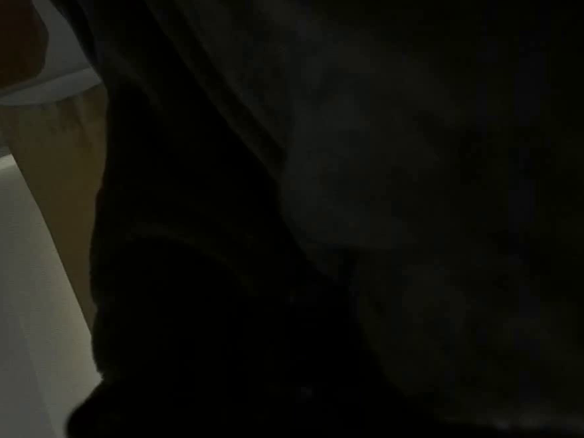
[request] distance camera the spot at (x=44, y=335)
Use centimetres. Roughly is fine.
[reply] ~89 cm
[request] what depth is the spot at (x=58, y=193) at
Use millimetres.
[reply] ~874 mm
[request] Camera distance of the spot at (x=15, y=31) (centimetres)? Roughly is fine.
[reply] ~81 cm
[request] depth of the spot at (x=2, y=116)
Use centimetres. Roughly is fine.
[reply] ~90 cm
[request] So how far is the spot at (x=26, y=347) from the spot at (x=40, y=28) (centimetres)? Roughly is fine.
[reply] ~60 cm
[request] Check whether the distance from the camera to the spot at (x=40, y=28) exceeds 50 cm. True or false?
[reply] true
